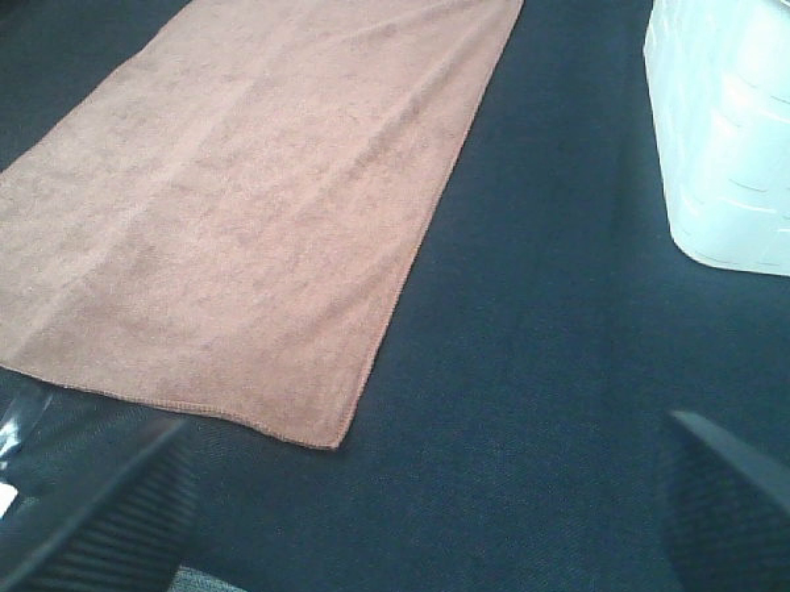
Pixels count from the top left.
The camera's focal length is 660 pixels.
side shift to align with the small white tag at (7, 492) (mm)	left: 206
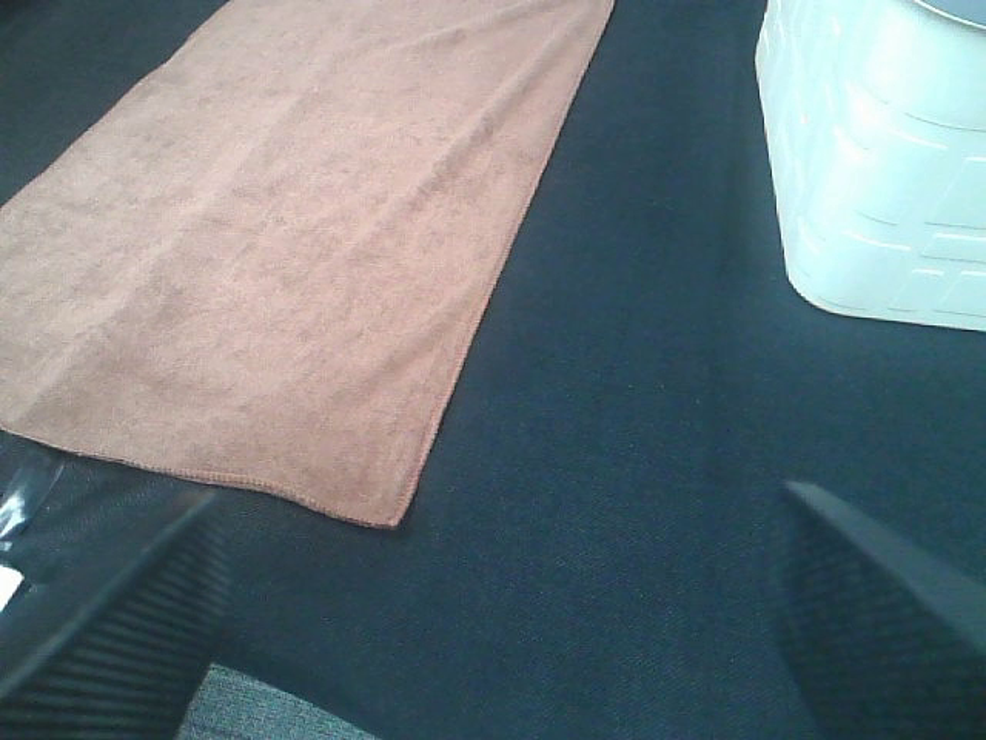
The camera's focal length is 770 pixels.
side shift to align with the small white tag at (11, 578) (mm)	left: 205
